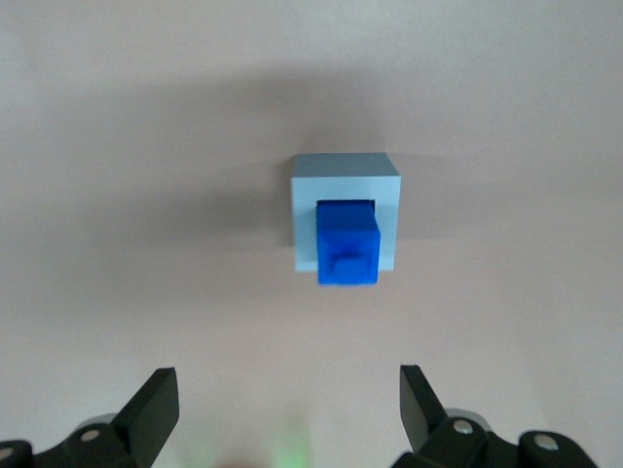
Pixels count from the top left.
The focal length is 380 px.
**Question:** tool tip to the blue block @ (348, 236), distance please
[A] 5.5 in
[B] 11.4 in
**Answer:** [A]

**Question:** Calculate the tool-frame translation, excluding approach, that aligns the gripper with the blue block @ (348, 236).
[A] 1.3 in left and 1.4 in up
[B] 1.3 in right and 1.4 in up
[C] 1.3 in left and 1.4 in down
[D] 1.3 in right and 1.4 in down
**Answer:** [B]

